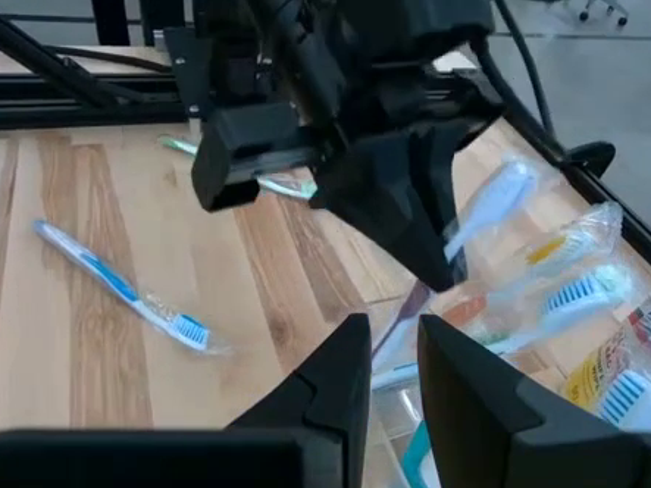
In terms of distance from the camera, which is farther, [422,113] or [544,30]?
[544,30]

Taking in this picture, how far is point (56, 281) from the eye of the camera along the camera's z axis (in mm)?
362

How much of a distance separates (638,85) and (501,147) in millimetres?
3351

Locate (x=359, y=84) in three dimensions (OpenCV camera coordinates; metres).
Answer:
(0.016, -0.072, 0.218)

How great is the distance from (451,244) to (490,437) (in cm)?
16.5

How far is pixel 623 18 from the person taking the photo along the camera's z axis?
4.19m

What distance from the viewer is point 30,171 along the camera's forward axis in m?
0.44

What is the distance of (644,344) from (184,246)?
338 mm

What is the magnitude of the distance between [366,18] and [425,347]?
0.552 ft

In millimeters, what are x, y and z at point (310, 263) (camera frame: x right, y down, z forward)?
(-12, 17, 414)

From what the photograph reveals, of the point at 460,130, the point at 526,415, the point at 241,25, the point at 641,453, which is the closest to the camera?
the point at 641,453

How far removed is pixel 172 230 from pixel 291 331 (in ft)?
0.47

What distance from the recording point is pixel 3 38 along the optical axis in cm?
42.3

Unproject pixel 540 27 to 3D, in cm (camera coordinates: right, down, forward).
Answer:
(168.6, -169.9, 367.8)

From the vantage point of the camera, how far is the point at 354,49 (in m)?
0.22

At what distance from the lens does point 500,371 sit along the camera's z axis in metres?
0.07

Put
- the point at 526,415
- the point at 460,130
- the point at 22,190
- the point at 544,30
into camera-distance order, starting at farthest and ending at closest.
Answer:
the point at 544,30 → the point at 22,190 → the point at 460,130 → the point at 526,415

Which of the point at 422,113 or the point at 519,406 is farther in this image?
the point at 422,113

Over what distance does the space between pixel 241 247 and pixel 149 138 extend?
0.18 meters

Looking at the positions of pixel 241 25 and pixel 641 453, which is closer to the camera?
pixel 641 453

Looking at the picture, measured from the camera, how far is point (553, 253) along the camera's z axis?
0.21 meters

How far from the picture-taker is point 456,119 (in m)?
0.24

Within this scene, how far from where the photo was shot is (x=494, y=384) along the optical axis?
7.0cm
